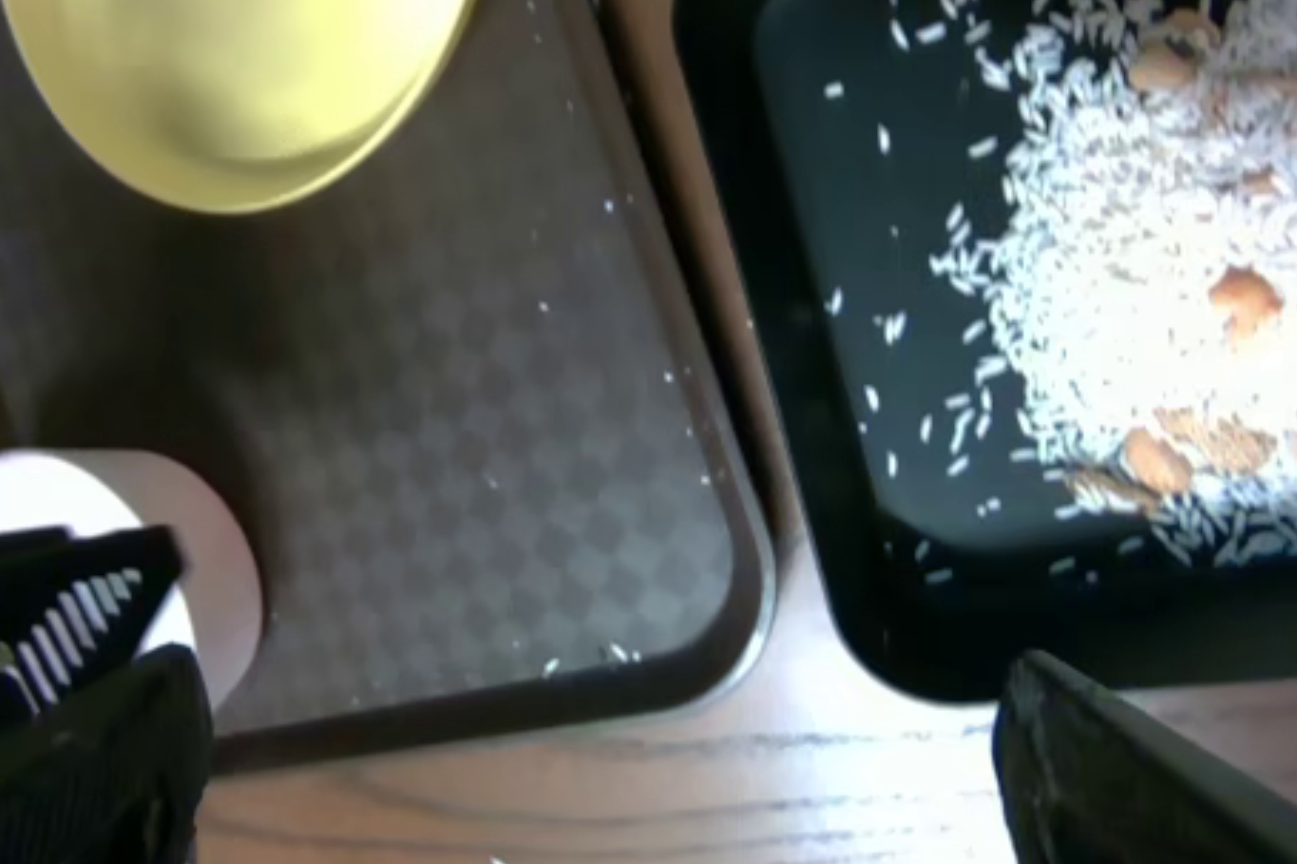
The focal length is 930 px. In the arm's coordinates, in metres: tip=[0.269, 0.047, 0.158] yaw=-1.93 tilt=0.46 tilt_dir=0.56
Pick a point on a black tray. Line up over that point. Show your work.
Black tray: at (830, 511)
Where the gripper would land: (808, 448)
Offset right in the picture ≈ 0.006 m
Offset up in the picture ≈ -0.016 m
Picture right, in the arm's axes = (cos(yaw), sin(yaw)) = (cos(-1.93), sin(-1.93)) = (-0.352, -0.936)
Picture up, in the arm's axes = (-sin(yaw), cos(yaw)) = (0.936, -0.352)
Move = offset right * picture right + offset up * picture up = 0.006 * (-0.352, -0.936) + (-0.016) * (0.936, -0.352) = (-0.017, 0.000) m
Goal = tip + move = (0.269, 0.047) + (-0.017, 0.000) = (0.252, 0.047) m
Length of the move = sqrt((-0.017)^2 + 0.000^2) = 0.017 m
Already lined up (within 0.02 m)? 0.017 < 0.02, so yes
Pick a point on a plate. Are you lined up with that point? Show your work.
Plate: at (243, 27)
Where the gripper would land: (808, 448)
Offset right in the picture ≈ -0.184 m
Offset up in the picture ≈ 0.118 m
Picture right, in the arm's axes = (cos(yaw), sin(yaw)) = (cos(-1.93), sin(-1.93)) = (-0.352, -0.936)
Picture up, in the arm's axes = (-sin(yaw), cos(yaw)) = (0.936, -0.352)
Move = offset right * picture right + offset up * picture up = -0.184 * (-0.352, -0.936) + 0.118 * (0.936, -0.352) = (0.175, 0.131) m
Goal = tip + move = (0.269, 0.047) + (0.175, 0.131) = (0.444, 0.178) m
Length of the move = sqrt(0.175^2 + 0.131^2) = 0.219 m
Lined up (within 0.02 m)? 0.219 >= 0.02, so no
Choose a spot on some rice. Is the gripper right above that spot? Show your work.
Rice: at (1170, 283)
Where the gripper would land: (808, 448)
Offset right in the picture ≈ 0.078 m
Offset up in the picture ≈ 0.041 m
Picture right, in the arm's axes = (cos(yaw), sin(yaw)) = (cos(-1.93), sin(-1.93)) = (-0.352, -0.936)
Picture up, in the arm's axes = (-sin(yaw), cos(yaw)) = (0.936, -0.352)
Move = offset right * picture right + offset up * picture up = 0.078 * (-0.352, -0.936) + 0.041 * (0.936, -0.352) = (0.011, -0.087) m
Goal = tip + move = (0.269, 0.047) + (0.011, -0.087) = (0.280, -0.040) m
Length of the move = sqrt(0.011^2 + (-0.087)^2) = 0.088 m
Lined up (within 0.02 m)? 0.088 >= 0.02, so no
